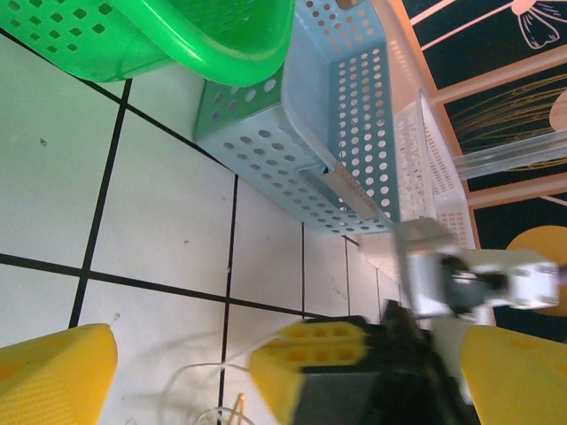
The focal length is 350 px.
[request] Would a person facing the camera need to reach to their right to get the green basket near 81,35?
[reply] yes
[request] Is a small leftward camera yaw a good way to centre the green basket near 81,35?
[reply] yes
